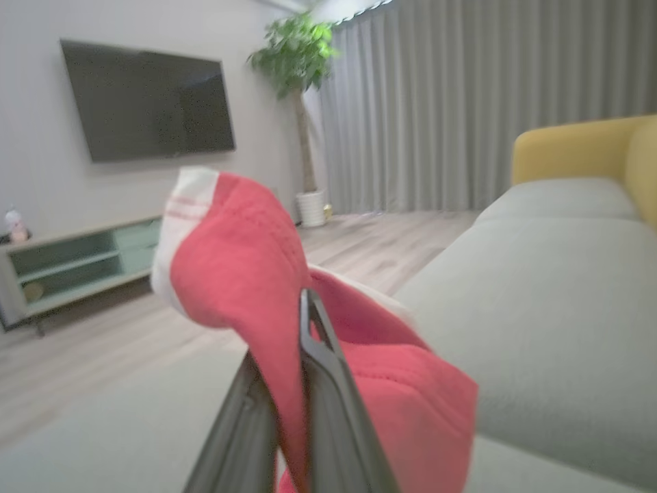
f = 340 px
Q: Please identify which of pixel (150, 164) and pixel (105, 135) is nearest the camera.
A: Pixel (105, 135)
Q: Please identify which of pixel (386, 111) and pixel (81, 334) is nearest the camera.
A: Pixel (81, 334)
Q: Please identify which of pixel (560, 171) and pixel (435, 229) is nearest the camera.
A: Pixel (560, 171)
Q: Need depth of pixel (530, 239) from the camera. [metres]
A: About 1.04 m
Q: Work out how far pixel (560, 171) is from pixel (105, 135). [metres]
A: About 2.96 m
